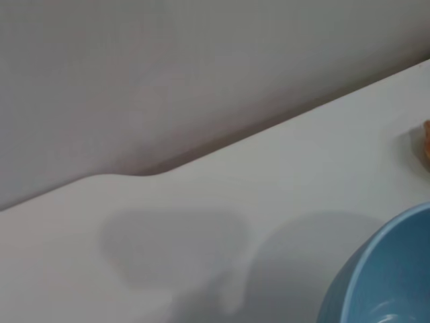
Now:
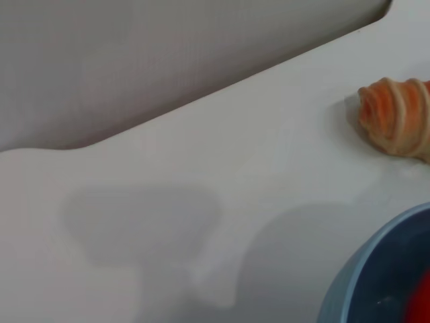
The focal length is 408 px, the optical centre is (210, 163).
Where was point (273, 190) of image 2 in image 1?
[339, 221]
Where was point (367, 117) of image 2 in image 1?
out of view
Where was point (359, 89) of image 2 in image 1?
[425, 122]
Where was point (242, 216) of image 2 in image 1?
[309, 245]
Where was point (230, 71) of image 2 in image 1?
[291, 103]
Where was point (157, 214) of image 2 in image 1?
[226, 241]
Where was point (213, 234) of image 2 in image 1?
[281, 262]
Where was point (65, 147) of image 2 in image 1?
[137, 173]
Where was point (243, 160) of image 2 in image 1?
[308, 190]
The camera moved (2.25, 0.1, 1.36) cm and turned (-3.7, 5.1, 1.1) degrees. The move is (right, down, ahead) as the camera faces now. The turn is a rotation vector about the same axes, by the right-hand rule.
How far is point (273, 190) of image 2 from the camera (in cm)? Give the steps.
In image 1: (339, 221)
Lens distortion: small
Corrected for the turn = (339, 221) rotated by (3.7, -5.1, -1.1) degrees = (300, 191)
Shift in x = 300 - 273 = 27 px
Pixels from centre = 300 - 210 = 90 px
Depth = (focal length · move right - pixels from centre · move ahead) / shift = (408 · 2.25 - 90 · 1.36) / 27 = (918 - 122.4) / 27 = 795.6 / 27 = 29.5 cm
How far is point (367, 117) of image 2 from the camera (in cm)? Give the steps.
In image 1: out of view, so can't triangulate
Estimated depth ≈ 31.2 cm
